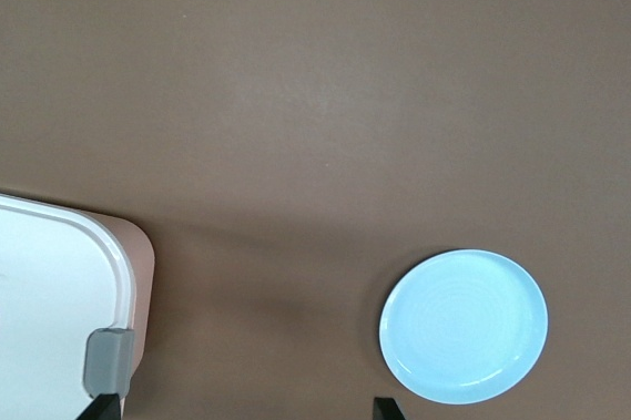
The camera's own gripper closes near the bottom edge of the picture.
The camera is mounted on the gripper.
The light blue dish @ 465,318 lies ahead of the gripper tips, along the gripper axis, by 32.1 centimetres.
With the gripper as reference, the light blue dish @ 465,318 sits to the right.
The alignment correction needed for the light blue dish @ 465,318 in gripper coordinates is 22.8 centimetres right and 5.6 centimetres down.
